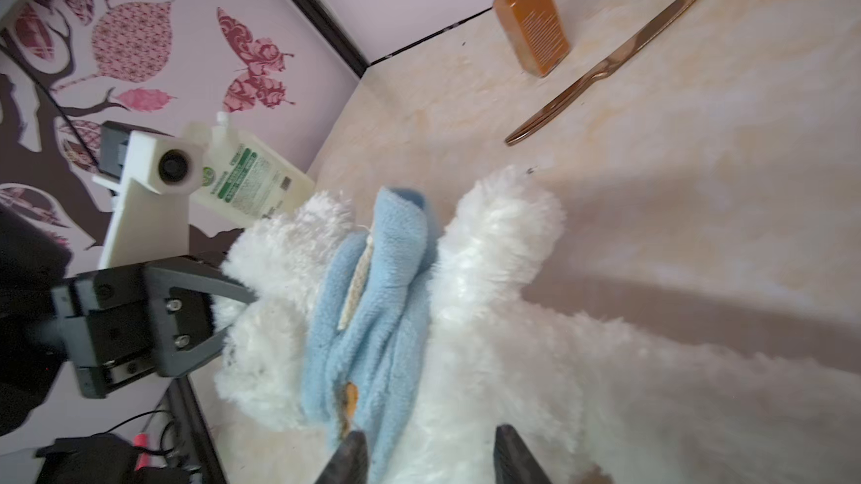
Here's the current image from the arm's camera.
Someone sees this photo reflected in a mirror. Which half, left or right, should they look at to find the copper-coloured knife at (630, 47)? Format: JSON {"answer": "left"}
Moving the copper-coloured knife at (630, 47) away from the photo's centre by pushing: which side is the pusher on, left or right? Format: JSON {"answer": "left"}
